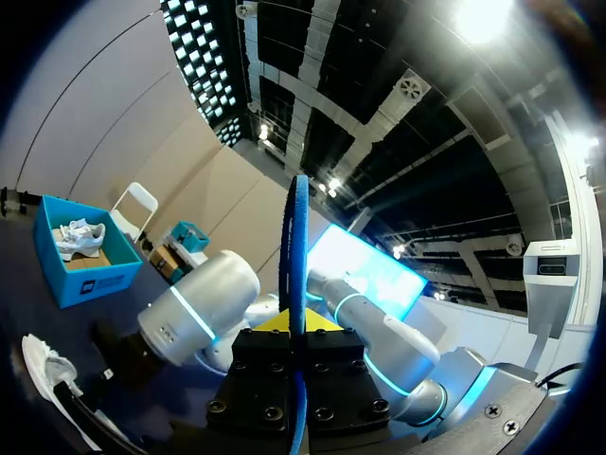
1. How long would a straight line from the point at column 431, row 229 to the point at column 169, row 137 be? Answer in m. Just the number.
6.35
2. Compute the depth of the point at column 460, row 267 in camera coordinates. Answer in m. Just the number.
5.12
3. how far away is the point at column 152, row 154 from the camera in this shot
Answer in m. Just the number.
1.67
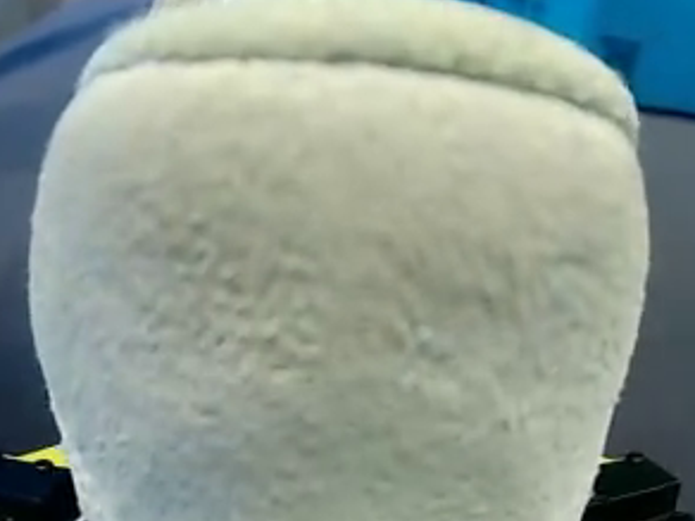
4. How long would a straight line from the point at column 577, row 267 to the point at column 13, row 13 be? Answer in m. Just the number.
2.36
5. Compute the depth of the point at column 113, row 229 in camera coordinates. Answer in m. Just the number.
0.04
6. how far away is the point at column 60, row 319 from the camera in this shot
Answer in m. Just the number.
0.05
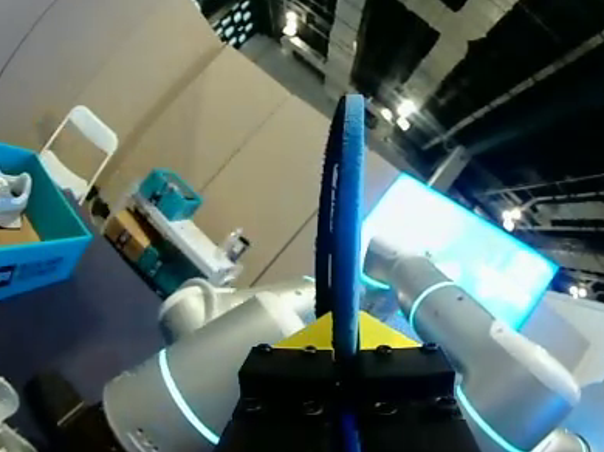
7. How long would a straight line from the point at column 192, row 181 to the point at column 567, row 324 be? Answer in m. Just the number.
3.05
8. Compute the depth of the point at column 189, row 248 in camera coordinates. Answer in m. Just the number.
1.73
9. how far away is the point at column 600, row 102 from the camera in this shot
Answer in m. Just the number.
2.66
